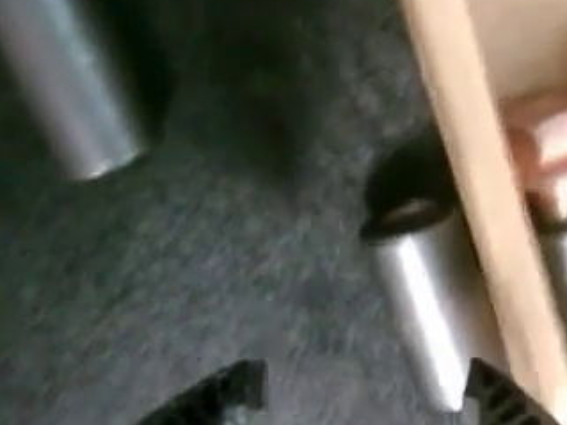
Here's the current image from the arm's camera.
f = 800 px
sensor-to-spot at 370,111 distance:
155 millimeters
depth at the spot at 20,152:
154 millimeters
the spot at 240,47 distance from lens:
150 millimeters
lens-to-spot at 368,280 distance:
167 millimeters
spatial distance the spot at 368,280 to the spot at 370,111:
35 millimeters
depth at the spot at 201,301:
165 millimeters
